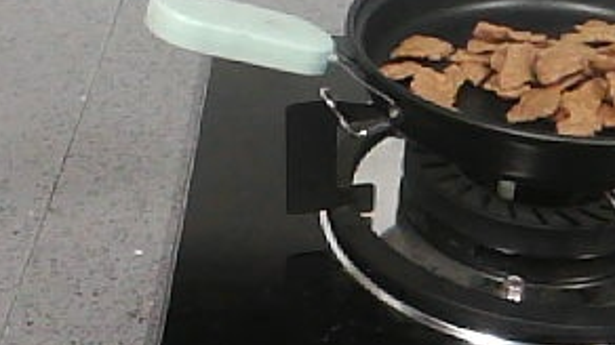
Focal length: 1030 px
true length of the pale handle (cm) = 6.2
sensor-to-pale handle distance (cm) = 32.7
